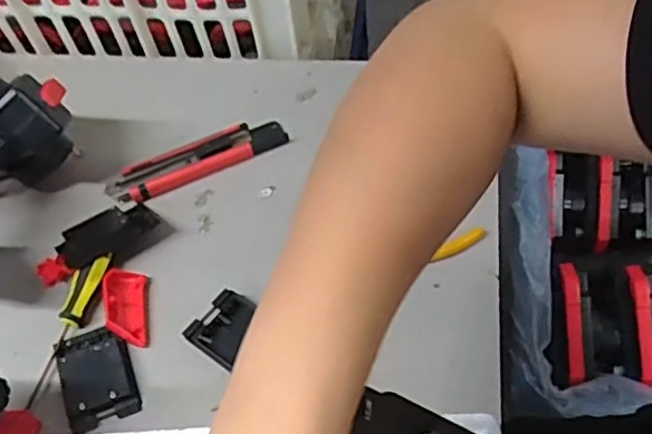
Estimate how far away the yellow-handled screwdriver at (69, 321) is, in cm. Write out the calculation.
Edges: (98, 257), (31, 409)
Actual span parallel to the image plane ≈ 13.1 cm
Span in the image = sqrt((98 - 31)^2 + (409 - 257)^2) = 166 px
Focal length ≈ 660 px
Depth = focal length * actual span / span in the image = 660 * 13.1 / 166 = 52.1 cm
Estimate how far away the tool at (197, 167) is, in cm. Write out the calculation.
Edges: (108, 194), (283, 127)
Actual span parallel to the image plane ≈ 17.3 cm
Span in the image = sqrt((283 - 108)^2 + (194 - 127)^2) = 187 px
Depth = focal length * actual span / span in the image = 660 * 17.3 / 187 = 61.1 cm
